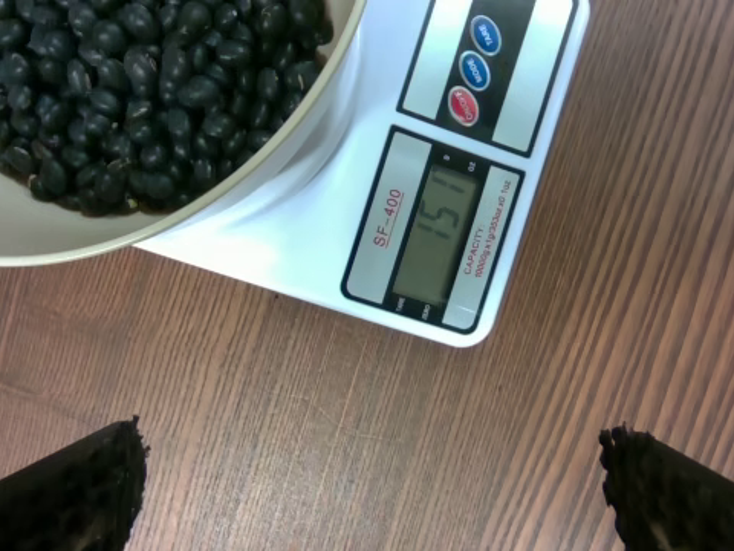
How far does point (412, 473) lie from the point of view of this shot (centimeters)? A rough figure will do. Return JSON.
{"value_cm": 21}

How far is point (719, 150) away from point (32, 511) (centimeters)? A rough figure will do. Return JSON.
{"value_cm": 25}

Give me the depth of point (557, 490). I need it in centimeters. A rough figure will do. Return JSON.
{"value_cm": 21}

